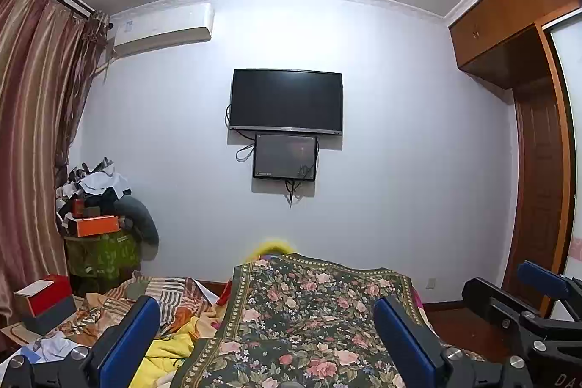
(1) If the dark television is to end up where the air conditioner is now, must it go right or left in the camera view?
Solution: left
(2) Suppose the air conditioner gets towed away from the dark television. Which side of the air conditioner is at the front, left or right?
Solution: left
